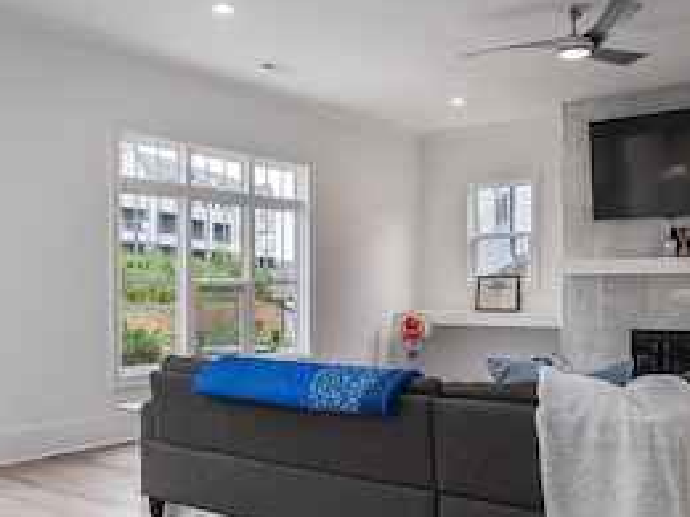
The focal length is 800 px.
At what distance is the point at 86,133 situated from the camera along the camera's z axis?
18.4ft

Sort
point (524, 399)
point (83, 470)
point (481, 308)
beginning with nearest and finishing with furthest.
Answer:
point (524, 399) < point (83, 470) < point (481, 308)

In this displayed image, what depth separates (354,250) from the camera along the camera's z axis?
26.7 ft

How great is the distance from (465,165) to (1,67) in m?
5.18

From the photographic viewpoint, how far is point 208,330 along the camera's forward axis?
670 centimetres

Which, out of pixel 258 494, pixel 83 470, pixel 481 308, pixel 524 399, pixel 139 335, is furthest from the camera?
pixel 481 308

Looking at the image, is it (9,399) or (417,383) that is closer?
(417,383)

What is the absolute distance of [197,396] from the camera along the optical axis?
3675 mm

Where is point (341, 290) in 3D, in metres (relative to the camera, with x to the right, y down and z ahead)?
(-0.04, 0.33, 7.93)

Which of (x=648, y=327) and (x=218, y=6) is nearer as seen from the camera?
(x=218, y=6)

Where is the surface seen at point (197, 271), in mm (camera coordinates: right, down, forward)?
(-1228, 117, 6604)

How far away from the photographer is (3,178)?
16.7ft

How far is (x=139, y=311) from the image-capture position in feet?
19.9

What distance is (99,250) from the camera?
5.65 m

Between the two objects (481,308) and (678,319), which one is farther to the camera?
(481,308)

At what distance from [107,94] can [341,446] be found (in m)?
3.64

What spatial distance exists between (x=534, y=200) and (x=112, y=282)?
15.2 ft

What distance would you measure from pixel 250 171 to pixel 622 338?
3635 millimetres

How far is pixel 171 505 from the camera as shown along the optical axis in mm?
4044

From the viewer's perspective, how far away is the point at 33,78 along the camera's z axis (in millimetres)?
5284

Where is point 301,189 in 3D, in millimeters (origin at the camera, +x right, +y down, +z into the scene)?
(-423, -651, 7625)

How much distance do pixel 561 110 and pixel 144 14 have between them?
4.28 m

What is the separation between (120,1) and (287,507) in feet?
10.7
